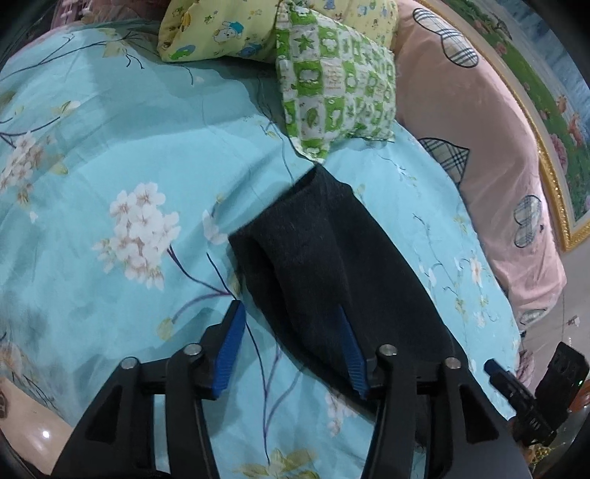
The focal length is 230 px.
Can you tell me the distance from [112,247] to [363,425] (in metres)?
0.23

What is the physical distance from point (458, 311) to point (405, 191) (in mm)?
258

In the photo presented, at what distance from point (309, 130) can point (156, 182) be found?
0.19 metres

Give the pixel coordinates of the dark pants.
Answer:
[332, 265]

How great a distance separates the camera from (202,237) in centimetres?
14.6

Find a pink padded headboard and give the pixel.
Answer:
(497, 155)

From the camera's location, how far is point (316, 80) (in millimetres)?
217

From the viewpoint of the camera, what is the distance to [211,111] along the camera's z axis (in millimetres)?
195

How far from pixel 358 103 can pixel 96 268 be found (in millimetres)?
363

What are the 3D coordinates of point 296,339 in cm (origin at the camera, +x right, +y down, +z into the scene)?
(0.5, 6.6, 15.5)

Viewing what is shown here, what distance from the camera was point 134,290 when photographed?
0.11 m

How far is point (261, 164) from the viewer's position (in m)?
0.21

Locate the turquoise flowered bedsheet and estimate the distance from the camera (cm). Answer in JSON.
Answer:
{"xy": [110, 147], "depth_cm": 11.8}

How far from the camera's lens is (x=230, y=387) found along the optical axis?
0.12 meters

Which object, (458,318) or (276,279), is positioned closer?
(276,279)

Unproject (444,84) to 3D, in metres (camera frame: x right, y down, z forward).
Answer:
(0.382, -0.404, 0.350)

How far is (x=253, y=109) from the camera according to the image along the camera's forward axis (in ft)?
0.78

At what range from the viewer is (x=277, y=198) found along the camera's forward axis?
0.668ft

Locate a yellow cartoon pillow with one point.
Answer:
[229, 29]

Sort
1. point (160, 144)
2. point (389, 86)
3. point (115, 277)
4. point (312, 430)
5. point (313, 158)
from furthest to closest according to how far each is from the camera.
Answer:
point (389, 86), point (313, 158), point (160, 144), point (312, 430), point (115, 277)

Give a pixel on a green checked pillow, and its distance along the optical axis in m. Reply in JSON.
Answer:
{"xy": [332, 92], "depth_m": 0.230}

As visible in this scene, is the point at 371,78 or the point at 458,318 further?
the point at 458,318
